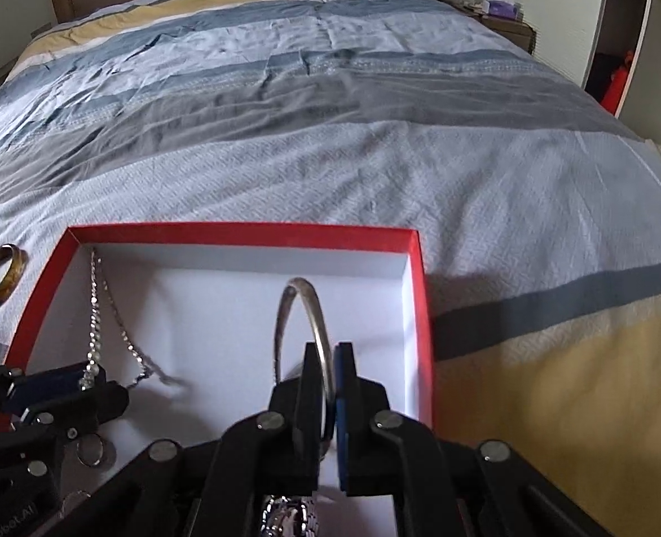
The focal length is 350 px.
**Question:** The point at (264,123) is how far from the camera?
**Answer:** 28.6 centimeters

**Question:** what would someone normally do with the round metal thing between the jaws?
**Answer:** wear it on their wrist

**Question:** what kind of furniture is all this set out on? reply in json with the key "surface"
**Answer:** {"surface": "bed"}

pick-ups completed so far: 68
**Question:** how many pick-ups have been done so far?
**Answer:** 68 pick-ups

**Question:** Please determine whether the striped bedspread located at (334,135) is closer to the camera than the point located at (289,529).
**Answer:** No

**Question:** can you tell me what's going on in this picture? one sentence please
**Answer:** a black gripper is holding a thin silver bangle over a shallow red-edged box with other shiny jewellery in it, on a bed with a striped cover.

